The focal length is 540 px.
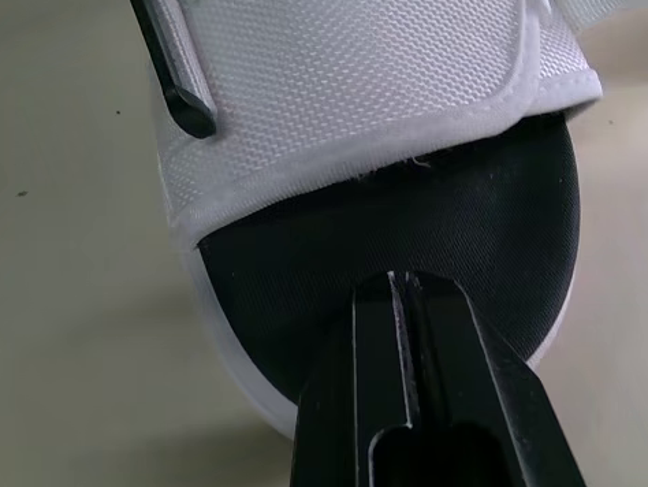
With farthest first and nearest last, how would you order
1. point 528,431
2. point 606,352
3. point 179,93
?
1. point 606,352
2. point 179,93
3. point 528,431

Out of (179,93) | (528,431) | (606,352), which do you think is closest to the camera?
(528,431)

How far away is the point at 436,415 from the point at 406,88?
0.056 m

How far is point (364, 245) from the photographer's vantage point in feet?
0.330

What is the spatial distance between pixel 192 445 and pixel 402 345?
0.061m

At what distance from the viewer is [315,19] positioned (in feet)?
0.316

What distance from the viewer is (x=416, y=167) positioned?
0.350 feet

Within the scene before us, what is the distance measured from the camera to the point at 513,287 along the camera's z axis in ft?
0.334

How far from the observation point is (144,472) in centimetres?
10.8

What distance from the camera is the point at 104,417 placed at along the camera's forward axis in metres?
0.112

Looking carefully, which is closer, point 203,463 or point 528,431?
point 528,431

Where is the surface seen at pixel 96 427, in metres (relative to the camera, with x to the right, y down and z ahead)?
(-0.047, 0.038, 0.112)

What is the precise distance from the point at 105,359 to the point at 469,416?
3.43 inches

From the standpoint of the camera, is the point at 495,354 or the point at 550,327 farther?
the point at 550,327

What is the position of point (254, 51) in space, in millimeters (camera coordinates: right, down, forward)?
(-12, -34, 95)

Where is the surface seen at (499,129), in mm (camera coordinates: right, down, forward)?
(32, -21, 95)

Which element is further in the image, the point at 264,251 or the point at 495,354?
the point at 264,251

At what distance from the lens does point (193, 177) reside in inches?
3.77

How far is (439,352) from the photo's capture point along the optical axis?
6.7cm

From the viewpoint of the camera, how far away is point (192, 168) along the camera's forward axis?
96 mm

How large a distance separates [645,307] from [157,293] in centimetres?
11.6

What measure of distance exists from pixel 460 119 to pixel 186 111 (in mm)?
46
